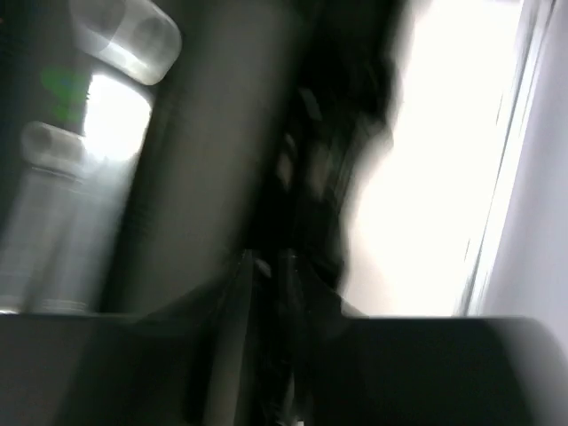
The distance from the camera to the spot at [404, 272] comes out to 36 centimetres.
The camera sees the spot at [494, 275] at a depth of 36 centimetres.
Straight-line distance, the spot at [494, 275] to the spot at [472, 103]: 18 centimetres.
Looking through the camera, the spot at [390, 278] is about 36 centimetres away.
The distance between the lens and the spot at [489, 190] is 35 centimetres.
